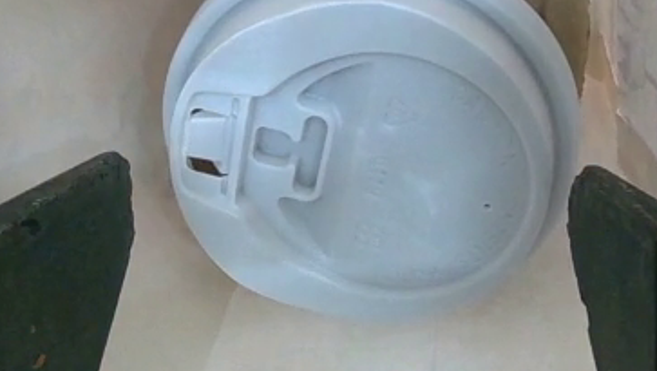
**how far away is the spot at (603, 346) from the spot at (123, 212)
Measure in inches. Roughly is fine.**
Best guess: 3 inches.

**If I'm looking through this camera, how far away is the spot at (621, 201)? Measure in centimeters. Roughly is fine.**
Maybe 12 centimeters.

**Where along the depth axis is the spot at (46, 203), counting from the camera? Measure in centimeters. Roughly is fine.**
About 12 centimeters.

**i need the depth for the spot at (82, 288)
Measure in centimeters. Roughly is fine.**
Somewhere near 13 centimeters.

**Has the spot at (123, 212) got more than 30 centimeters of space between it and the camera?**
No.

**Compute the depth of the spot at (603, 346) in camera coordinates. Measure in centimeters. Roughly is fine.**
Roughly 13 centimeters.

